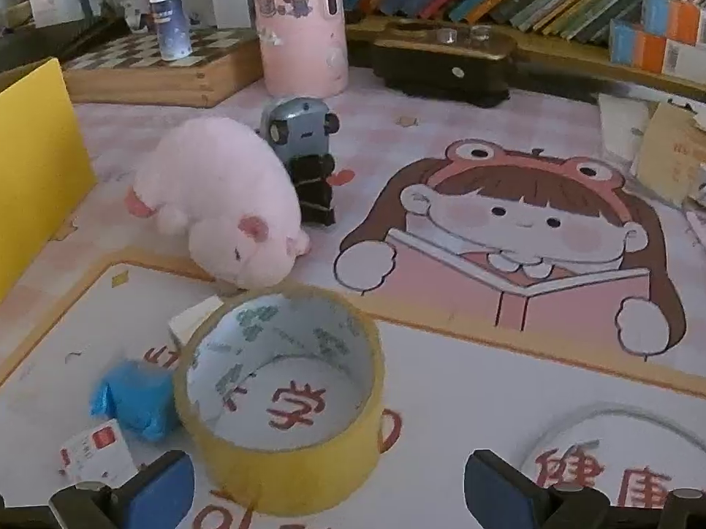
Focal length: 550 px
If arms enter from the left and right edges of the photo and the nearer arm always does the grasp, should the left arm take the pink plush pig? yes
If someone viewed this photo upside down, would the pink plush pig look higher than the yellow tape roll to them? no
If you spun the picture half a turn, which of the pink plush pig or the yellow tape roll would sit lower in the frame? the pink plush pig
